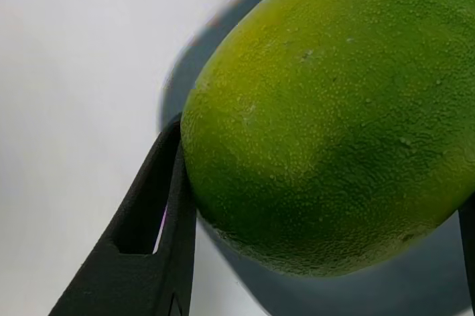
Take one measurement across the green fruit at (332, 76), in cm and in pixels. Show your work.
Actual size: about 5.8 cm
Opposite edges: (259, 3), (460, 204)
Apparent size = sqrt((460 - 259)^2 + (204 - 3)^2) = 284 px
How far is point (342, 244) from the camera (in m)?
0.084
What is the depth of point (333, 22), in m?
0.080
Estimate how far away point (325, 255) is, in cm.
8.7
